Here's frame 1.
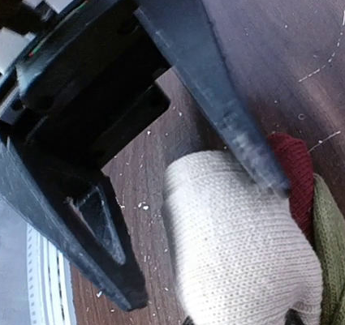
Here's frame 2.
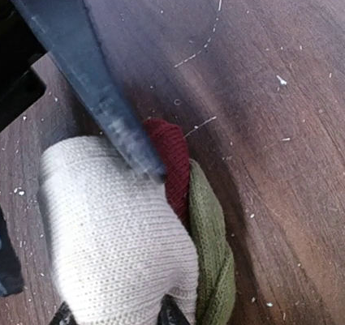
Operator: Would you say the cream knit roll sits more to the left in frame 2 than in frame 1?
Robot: Yes
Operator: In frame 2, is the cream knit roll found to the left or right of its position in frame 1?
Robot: Left
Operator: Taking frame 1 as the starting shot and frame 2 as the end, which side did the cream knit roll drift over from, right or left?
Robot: Right
